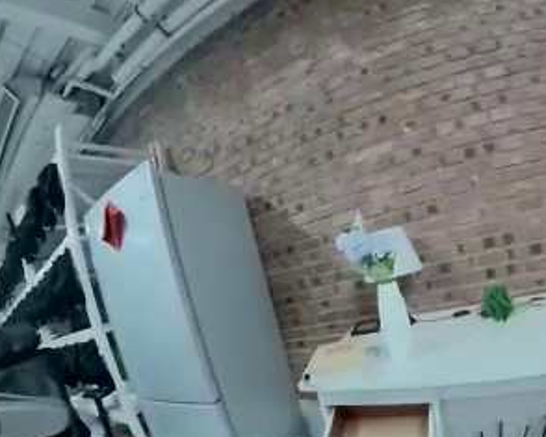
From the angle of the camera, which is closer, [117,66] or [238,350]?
[238,350]

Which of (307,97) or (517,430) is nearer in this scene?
(517,430)

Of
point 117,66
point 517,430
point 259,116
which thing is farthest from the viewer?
point 117,66

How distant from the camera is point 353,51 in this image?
1.239 meters

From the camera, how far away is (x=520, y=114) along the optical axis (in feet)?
2.917

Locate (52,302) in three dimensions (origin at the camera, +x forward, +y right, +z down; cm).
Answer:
(123.2, -115.0, 35.8)

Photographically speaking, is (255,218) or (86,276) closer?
(86,276)

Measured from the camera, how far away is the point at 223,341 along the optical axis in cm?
95.6

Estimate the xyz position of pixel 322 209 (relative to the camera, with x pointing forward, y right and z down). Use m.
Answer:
(1.279, 0.220, -0.046)

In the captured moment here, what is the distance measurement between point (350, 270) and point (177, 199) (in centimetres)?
76.2

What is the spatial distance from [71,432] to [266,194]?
164.2cm

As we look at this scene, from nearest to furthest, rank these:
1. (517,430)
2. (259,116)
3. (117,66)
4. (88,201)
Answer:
(517,430)
(88,201)
(259,116)
(117,66)

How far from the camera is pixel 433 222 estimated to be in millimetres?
1037

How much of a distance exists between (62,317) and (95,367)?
45.1 cm

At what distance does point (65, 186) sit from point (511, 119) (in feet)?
6.171

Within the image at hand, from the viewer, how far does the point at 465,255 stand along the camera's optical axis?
3.162 feet

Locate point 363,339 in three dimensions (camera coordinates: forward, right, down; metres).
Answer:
(0.898, 0.321, 0.419)

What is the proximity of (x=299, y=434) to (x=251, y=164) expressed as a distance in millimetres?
1396

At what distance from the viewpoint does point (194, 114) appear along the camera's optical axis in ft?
5.572

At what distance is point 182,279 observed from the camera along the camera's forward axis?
0.906 metres

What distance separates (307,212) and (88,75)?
5.479 feet

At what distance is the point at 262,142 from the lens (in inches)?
57.06

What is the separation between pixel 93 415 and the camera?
120.1cm
